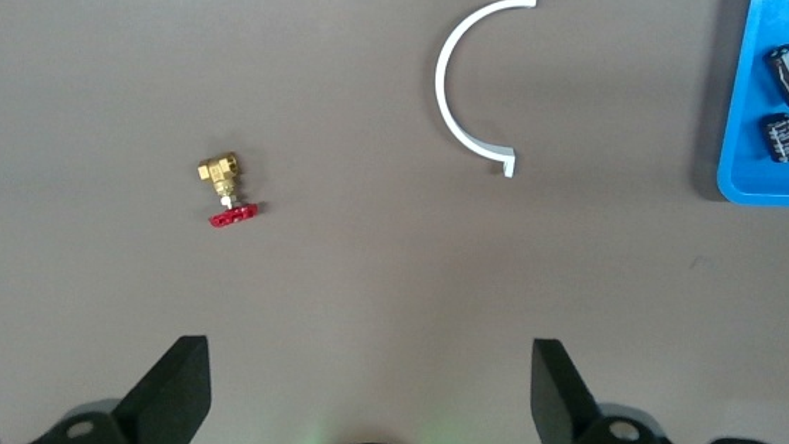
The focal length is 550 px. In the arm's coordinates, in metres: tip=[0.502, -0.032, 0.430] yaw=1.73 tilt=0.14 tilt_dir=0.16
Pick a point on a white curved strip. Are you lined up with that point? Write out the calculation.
White curved strip: at (492, 152)
Where the gripper would land: (394, 125)
Gap right in the image: about 0.102 m
Gap up in the image: about -0.026 m
Image right, in the arm's axes = (cos(yaw), sin(yaw)) = (cos(1.73), sin(1.73)) = (-0.159, 0.987)
Image up, in the arm's axes = (-sin(yaw), cos(yaw)) = (-0.987, -0.159)
Move = gap right * image right + gap up * image up = 0.102 * (-0.159, 0.987) + (-0.026) * (-0.987, -0.159) = (0.009, 0.105) m
New position = tip + move = (0.502, -0.032) + (0.009, 0.105) = (0.511, 0.073) m
Distance to move = sqrt(0.009^2 + 0.105^2) = 0.105 m
Lined up (within 0.02 m)? 0.105 >= 0.02, so no
